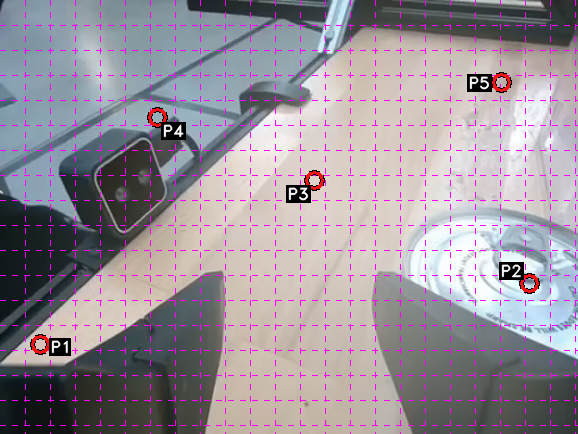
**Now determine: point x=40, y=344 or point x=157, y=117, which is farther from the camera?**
point x=157, y=117

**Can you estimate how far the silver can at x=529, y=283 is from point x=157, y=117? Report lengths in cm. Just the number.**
207.5

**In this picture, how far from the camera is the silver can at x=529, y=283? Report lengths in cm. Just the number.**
15.8

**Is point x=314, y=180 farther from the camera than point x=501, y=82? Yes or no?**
No.

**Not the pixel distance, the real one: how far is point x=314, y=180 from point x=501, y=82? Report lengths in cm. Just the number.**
23.9

